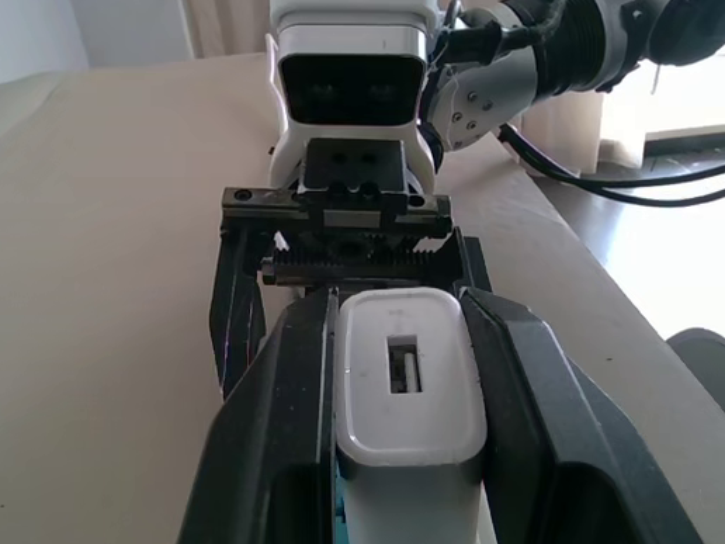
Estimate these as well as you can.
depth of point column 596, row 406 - 7 cm
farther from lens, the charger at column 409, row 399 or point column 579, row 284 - point column 579, row 284
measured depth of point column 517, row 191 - 32 cm
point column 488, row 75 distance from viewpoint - 26 cm
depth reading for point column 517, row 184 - 32 cm
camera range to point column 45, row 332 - 23 cm
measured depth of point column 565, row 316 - 22 cm
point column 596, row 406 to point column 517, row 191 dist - 26 cm
